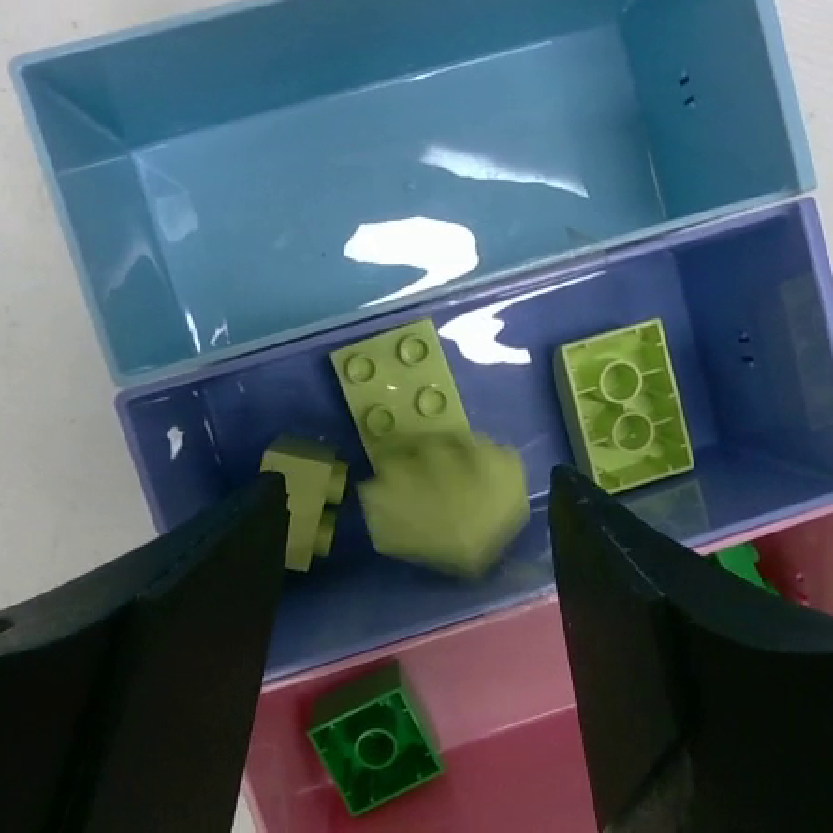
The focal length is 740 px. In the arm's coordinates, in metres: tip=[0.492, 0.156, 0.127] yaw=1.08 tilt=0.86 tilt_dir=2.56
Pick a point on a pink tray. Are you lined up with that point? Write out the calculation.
Pink tray: pixel (491, 684)
Going straight down, the gripper lands at: (408, 459)
Error right in the image: about 0.029 m
Error up in the image: about -0.083 m
Image right, in the arm's axes = (cos(yaw), sin(yaw)) = (cos(1.08), sin(1.08)) = (0.471, 0.882)
Image up, in the arm's axes = (-sin(yaw), cos(yaw)) = (-0.882, 0.471)
Move = error right * image right + error up * image up = 0.029 * (0.471, 0.882) + (-0.083) * (-0.882, 0.471) = (0.087, -0.014) m
Goal = tip + move = (0.492, 0.156) + (0.087, -0.014) = (0.579, 0.142) m
Distance to move = sqrt(0.087^2 + (-0.014)^2) = 0.088 m
Lined up (within 0.02 m)? 0.088 >= 0.02, so no
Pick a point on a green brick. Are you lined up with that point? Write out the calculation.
Green brick: pixel (616, 384)
Going straight down, the gripper lands at: (408, 459)
Error right in the image: about 0.064 m
Error up in the image: about 0.017 m
Image right, in the arm's axes = (cos(yaw), sin(yaw)) = (cos(1.08), sin(1.08)) = (0.471, 0.882)
Image up, in the arm's axes = (-sin(yaw), cos(yaw)) = (-0.882, 0.471)
Move = error right * image right + error up * image up = 0.064 * (0.471, 0.882) + 0.017 * (-0.882, 0.471) = (0.015, 0.064) m
Goal = tip + move = (0.492, 0.156) + (0.015, 0.064) = (0.507, 0.220) m
Distance to move = sqrt(0.015^2 + 0.064^2) = 0.066 m
Lined up (within 0.02 m)? 0.066 >= 0.02, so no
